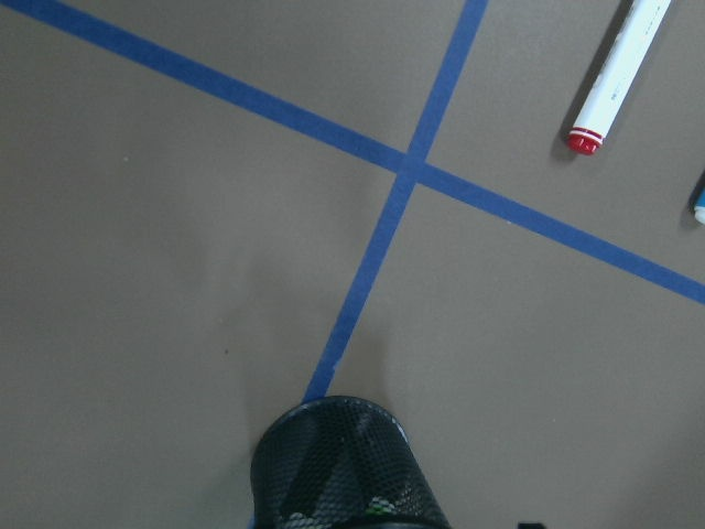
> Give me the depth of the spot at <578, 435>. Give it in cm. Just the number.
29.1
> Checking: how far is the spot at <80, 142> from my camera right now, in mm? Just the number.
212
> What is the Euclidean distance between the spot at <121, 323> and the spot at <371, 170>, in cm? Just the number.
13.4
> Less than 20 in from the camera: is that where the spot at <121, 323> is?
yes
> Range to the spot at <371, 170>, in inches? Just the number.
9.3
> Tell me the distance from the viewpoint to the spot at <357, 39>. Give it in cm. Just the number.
22.3
